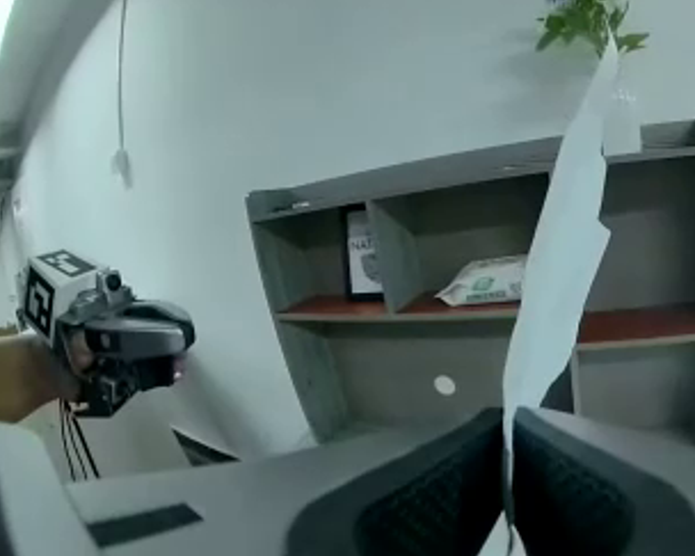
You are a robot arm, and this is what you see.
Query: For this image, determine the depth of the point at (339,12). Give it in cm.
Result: Depth: 67.3cm.
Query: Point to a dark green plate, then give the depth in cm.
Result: This image doesn't seem to have a dark green plate in it.
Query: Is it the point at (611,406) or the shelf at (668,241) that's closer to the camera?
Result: The shelf at (668,241) is in front.
